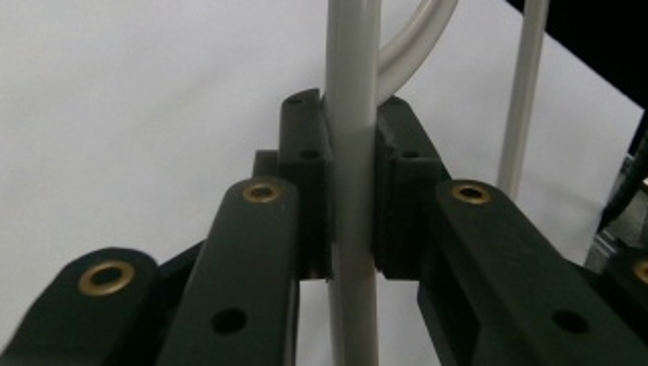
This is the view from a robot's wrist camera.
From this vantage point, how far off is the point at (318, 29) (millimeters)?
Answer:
Approximately 326 millimeters.
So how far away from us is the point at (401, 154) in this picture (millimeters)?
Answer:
Approximately 88 millimeters.
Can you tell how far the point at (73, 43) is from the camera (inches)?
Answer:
Approximately 9.6 inches.
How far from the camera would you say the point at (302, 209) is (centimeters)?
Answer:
Approximately 8.8 centimeters.
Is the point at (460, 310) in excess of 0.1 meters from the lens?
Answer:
No.
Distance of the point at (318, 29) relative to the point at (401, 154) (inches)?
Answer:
Approximately 10.3 inches.
